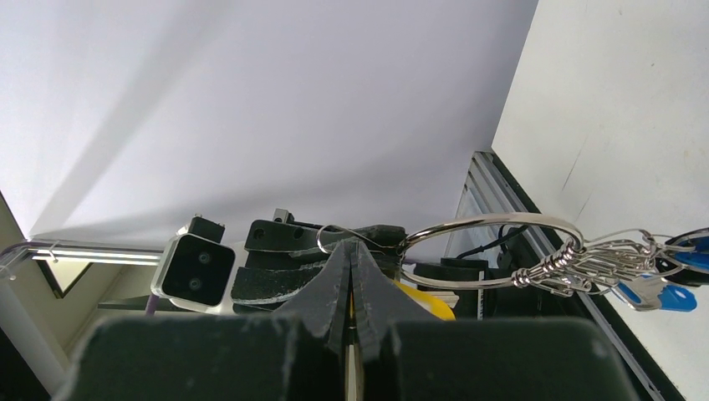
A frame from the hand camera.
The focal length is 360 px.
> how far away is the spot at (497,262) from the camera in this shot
Maybe 51.2 cm.
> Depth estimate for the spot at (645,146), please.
Roughly 29.4 cm.
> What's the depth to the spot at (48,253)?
It's 76.4 cm away.
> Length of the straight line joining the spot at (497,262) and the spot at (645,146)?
Best guess: 25.7 cm.
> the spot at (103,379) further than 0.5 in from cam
Yes
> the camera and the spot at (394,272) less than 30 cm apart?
Yes
